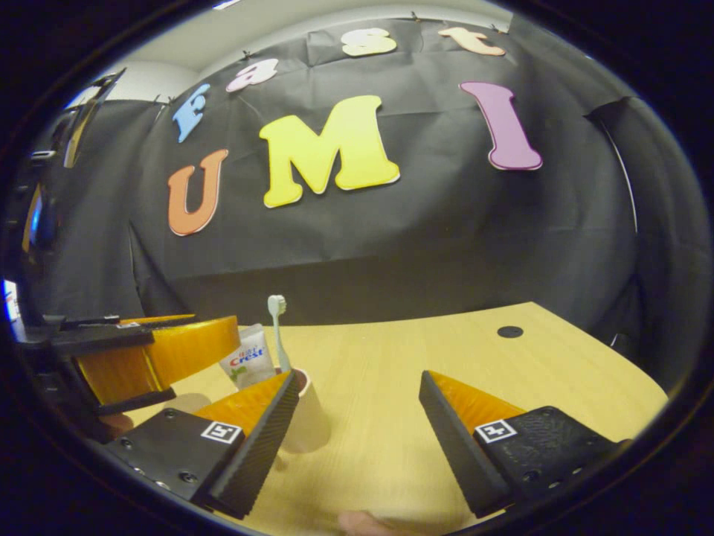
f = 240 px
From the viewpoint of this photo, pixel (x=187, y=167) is 643 mm away.
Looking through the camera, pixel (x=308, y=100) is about 530 mm away.
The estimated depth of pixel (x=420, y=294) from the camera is 539 mm.
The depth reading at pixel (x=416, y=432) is 204 mm.
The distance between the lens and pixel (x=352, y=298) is 570 mm.
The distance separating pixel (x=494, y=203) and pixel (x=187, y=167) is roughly 995 mm.
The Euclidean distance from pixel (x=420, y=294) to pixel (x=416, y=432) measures 373 mm.
